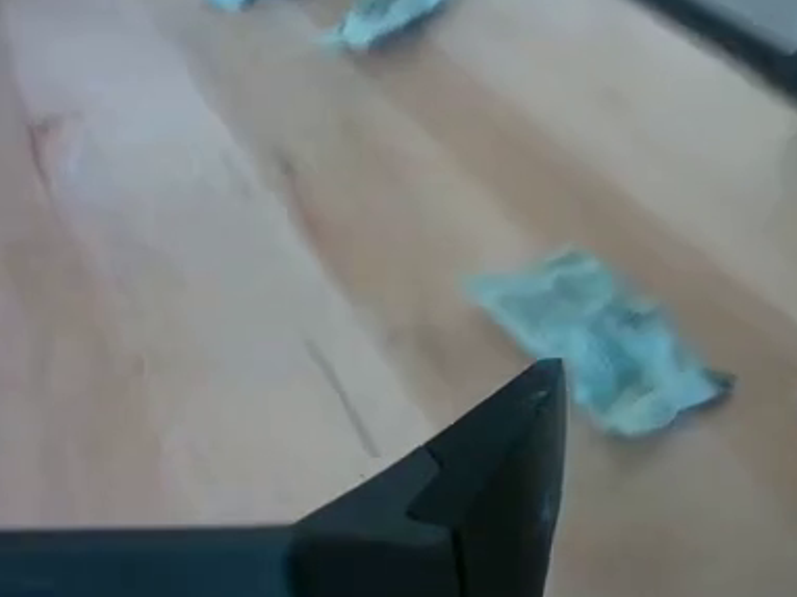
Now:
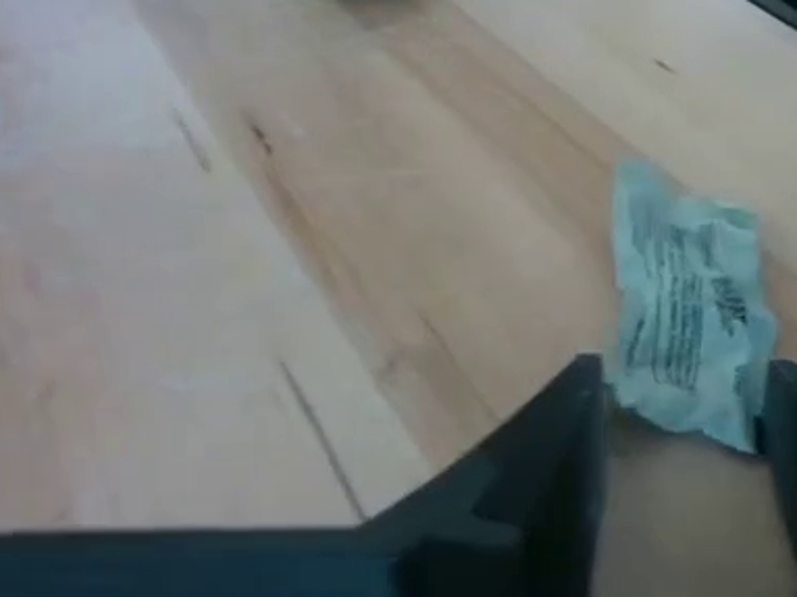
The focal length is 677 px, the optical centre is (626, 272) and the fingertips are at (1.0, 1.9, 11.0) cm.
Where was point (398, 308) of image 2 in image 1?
[399, 300]
